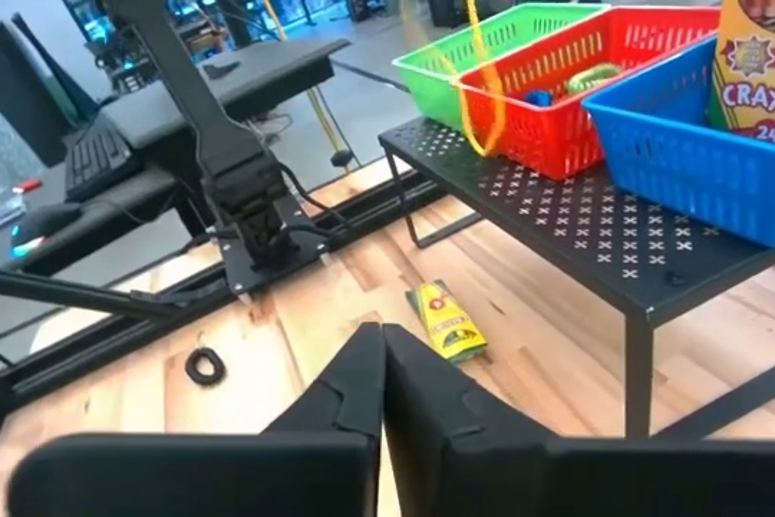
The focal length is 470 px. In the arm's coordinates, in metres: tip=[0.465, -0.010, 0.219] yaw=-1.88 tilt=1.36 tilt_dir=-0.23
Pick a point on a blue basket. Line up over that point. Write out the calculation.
Blue basket: at (728, 178)
Spot straight below the gripper: below the picture
Offset right in the picture ≈ 0.144 m
Offset up in the picture ≈ 0.104 m
Picture right, in the arm's axes = (cos(yaw), sin(yaw)) = (cos(-1.88), sin(-1.88)) = (-0.304, -0.953)
Picture up, in the arm's axes = (-sin(yaw), cos(yaw)) = (0.953, -0.304)
Move = offset right × picture right + offset up × picture up = 0.144 × (-0.304, -0.953) + 0.104 × (0.953, -0.304) = (0.055, -0.169) m
New position = tip + move = (0.465, -0.010) + (0.055, -0.169) = (0.520, -0.179) m
Distance to move = √(0.055² + (-0.169)²) = 0.178 m
Already lined up (within 0.02 m)? 0.178 ≥ 0.02, so no
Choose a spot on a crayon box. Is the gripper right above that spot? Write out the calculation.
Crayon box: at (757, 106)
Spot straight below the gripper: below the picture
Offset right in the picture ≈ 0.198 m
Offset up in the picture ≈ 0.166 m
Picture right, in the arm's axes = (cos(yaw), sin(yaw)) = (cos(-1.88), sin(-1.88)) = (-0.304, -0.953)
Picture up, in the arm's axes = (-sin(yaw), cos(yaw)) = (0.953, -0.304)
Move = offset right × picture right + offset up × picture up = 0.198 × (-0.304, -0.953) + 0.166 × (0.953, -0.304) = (0.098, -0.239) m
New position = tip + move = (0.465, -0.010) + (0.098, -0.239) = (0.563, -0.249) m
Distance to move = √(0.098² + (-0.239)²) = 0.258 m
Lined up (within 0.02 m)? 0.258 ≥ 0.02, so no
